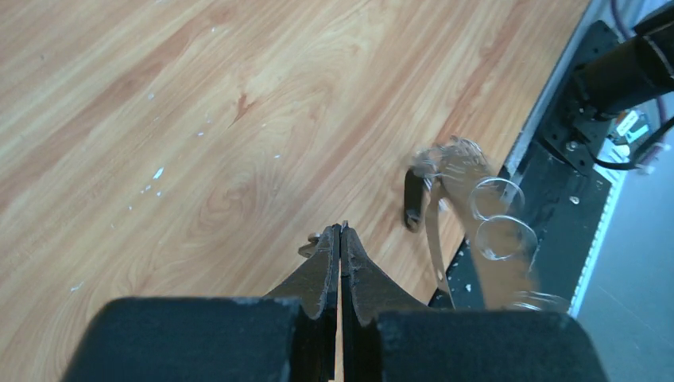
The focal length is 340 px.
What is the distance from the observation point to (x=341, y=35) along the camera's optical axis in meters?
0.29

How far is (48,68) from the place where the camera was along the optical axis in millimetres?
214

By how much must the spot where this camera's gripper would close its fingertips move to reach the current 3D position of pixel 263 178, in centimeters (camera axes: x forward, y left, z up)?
(9.5, 5.5, 2.9)

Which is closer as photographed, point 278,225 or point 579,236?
point 278,225

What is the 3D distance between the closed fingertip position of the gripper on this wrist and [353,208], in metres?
0.11

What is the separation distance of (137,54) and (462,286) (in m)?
0.30

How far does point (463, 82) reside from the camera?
32.4 cm

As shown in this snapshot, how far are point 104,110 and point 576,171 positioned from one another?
0.41m

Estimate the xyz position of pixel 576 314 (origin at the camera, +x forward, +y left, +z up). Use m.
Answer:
(0.308, -0.211, -0.109)

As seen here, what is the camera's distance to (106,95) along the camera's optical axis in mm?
222

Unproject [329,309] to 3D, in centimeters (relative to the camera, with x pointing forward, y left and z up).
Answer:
(7.3, 0.3, -2.4)

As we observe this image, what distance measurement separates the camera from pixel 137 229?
0.21m

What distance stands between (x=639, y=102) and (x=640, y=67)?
3.8 cm

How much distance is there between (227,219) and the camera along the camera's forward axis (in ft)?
0.76

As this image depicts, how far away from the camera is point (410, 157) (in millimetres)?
288

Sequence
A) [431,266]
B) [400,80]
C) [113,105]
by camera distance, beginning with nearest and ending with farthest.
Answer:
[113,105] → [431,266] → [400,80]

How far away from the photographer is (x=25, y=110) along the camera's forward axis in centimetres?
20.6

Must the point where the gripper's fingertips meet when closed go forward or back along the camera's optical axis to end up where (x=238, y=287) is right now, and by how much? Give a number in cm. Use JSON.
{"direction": "forward", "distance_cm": 7.5}

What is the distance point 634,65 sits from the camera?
309 millimetres

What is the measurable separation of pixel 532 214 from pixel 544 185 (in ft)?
0.12

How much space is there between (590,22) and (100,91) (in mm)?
512

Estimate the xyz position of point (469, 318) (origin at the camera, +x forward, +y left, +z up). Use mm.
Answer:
(34, -12, -12)

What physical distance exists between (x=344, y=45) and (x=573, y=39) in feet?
0.95

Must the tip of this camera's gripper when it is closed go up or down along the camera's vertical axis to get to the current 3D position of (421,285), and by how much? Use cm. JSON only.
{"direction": "down", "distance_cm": 5.4}

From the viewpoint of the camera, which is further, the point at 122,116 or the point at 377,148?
the point at 377,148

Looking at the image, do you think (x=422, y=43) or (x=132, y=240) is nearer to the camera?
(x=132, y=240)

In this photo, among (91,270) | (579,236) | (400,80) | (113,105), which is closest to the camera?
(91,270)
